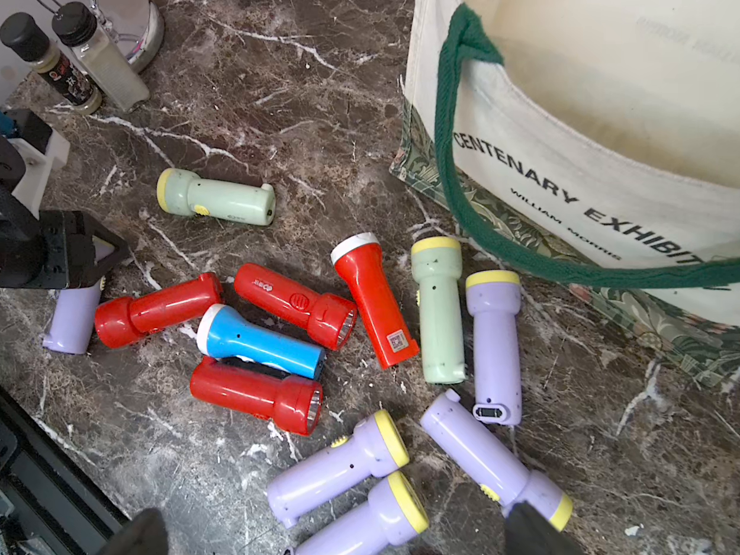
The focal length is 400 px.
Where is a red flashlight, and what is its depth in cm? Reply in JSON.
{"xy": [129, 317], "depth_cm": 39.1}
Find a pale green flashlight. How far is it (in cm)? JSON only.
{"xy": [189, 196], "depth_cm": 41.8}
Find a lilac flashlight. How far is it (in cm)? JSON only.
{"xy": [366, 455], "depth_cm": 32.3}
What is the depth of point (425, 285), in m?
0.358
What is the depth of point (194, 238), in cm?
44.6
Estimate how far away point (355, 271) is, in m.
0.365
